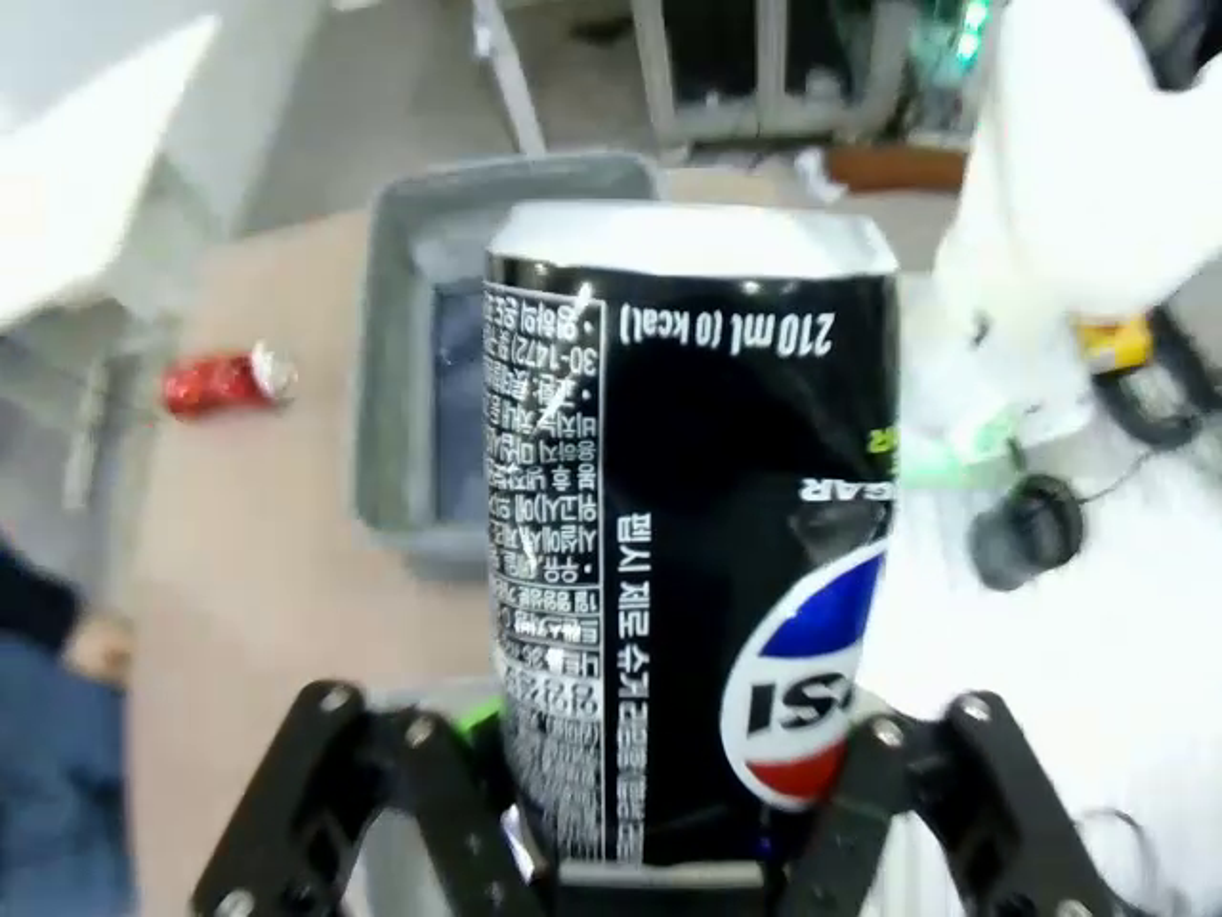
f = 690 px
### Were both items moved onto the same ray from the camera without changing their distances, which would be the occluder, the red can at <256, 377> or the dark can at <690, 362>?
The dark can

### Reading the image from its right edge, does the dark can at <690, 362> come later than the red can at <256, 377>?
No

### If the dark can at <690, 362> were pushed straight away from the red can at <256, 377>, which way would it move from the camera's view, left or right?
Right

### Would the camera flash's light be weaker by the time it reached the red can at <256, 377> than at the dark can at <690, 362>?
Yes

